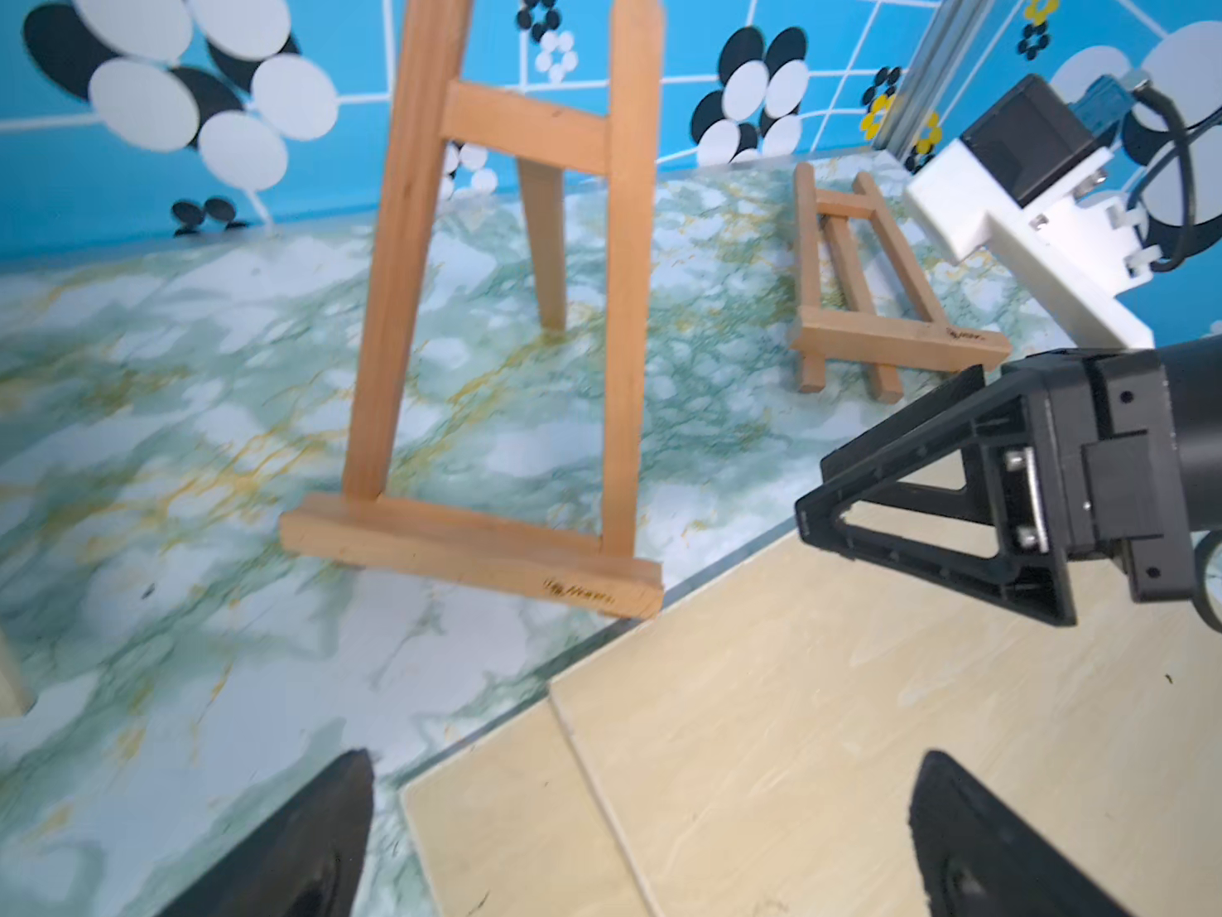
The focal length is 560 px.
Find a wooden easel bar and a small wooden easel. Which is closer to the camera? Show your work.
Wooden easel bar: pixel (557, 136), depth ≈ 22.2 cm
Small wooden easel: pixel (855, 336), depth ≈ 44.6 cm
Depths: 22.2 < 44.6
Closer to the camera: wooden easel bar
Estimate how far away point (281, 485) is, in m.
0.339
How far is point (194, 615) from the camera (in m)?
0.294
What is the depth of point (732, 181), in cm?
61.4
